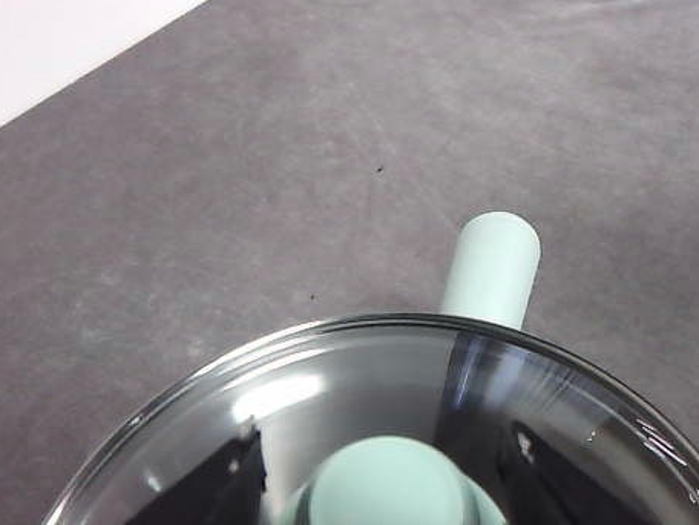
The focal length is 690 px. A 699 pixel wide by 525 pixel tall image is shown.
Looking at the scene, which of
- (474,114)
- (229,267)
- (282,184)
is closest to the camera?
(229,267)

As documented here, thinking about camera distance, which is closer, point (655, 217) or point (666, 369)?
point (666, 369)

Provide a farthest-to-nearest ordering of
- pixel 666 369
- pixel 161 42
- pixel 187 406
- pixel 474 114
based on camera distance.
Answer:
pixel 161 42 → pixel 474 114 → pixel 666 369 → pixel 187 406

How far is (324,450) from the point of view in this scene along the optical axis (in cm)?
18.8

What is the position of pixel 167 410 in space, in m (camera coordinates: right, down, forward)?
(-0.046, 0.038, 0.180)

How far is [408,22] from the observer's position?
64.2cm

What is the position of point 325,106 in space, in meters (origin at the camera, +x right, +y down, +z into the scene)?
(-0.018, -0.122, 0.550)

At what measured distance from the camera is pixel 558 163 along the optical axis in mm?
478

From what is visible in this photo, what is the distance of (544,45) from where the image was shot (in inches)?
23.40

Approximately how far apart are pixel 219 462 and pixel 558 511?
4.9 cm

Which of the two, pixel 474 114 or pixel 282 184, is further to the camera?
pixel 474 114

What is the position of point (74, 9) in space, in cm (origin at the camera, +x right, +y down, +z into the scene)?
(-22.2, -20.4, 58.5)

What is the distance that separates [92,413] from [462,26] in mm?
457

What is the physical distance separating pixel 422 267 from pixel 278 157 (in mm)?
152

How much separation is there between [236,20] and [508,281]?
50.4cm

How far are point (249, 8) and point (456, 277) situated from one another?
514mm

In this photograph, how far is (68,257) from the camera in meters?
0.44

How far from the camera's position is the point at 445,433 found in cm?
19.2

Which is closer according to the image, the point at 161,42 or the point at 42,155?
the point at 42,155

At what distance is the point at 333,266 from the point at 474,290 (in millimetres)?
186

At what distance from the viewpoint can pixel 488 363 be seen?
192 millimetres

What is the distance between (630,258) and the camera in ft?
1.34

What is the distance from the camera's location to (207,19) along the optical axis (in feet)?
2.20
